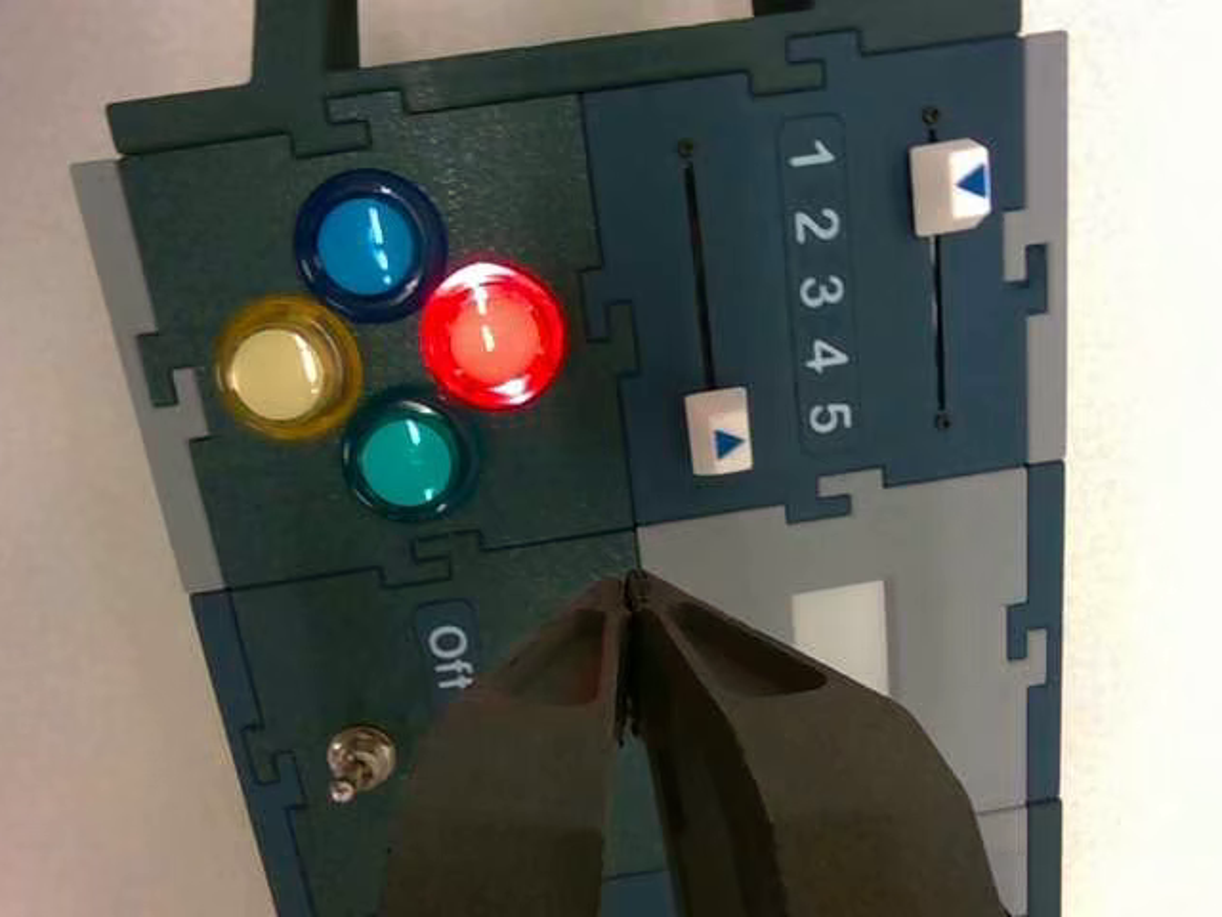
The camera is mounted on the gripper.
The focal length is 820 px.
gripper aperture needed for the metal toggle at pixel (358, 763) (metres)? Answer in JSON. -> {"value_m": 0.017}
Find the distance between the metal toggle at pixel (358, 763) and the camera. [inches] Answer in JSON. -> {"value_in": 8.2}
